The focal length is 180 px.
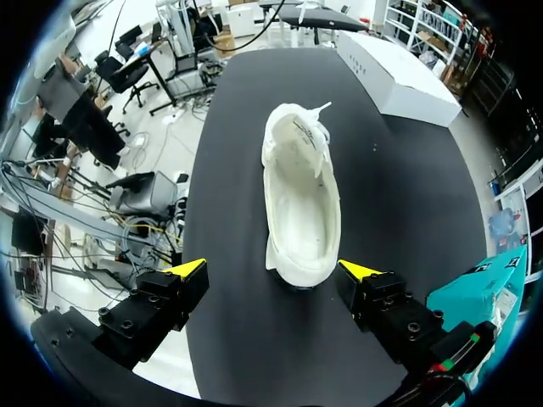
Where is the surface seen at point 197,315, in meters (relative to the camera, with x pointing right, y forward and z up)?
(-0.119, 0.222, -0.182)

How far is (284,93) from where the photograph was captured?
373 mm

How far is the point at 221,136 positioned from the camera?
33.5 cm

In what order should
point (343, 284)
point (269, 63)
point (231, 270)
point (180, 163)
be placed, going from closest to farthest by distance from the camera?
1. point (343, 284)
2. point (231, 270)
3. point (269, 63)
4. point (180, 163)

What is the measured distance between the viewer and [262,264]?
0.807 feet

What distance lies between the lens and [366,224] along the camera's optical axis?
25.2 centimetres

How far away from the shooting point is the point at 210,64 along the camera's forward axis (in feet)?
5.139

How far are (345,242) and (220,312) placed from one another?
0.710 feet

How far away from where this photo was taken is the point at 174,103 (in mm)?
1507

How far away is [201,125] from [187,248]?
1.424m

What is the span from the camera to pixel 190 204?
288mm

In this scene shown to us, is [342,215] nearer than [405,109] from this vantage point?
Yes

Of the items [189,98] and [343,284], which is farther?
[189,98]

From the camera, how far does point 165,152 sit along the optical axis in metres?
1.332

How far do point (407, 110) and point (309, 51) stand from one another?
1.343ft

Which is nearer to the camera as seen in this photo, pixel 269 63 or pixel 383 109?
pixel 383 109

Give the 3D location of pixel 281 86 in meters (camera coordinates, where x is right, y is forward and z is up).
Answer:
(0.021, 0.386, 0.287)

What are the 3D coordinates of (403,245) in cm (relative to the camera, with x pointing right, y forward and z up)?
(21.6, 23.3, -7.5)

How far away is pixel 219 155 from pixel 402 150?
14.75 inches

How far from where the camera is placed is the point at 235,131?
337 millimetres

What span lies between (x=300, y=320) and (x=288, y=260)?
14.1 cm

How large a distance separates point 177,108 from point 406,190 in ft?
6.546

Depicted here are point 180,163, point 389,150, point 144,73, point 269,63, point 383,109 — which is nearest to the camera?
point 389,150
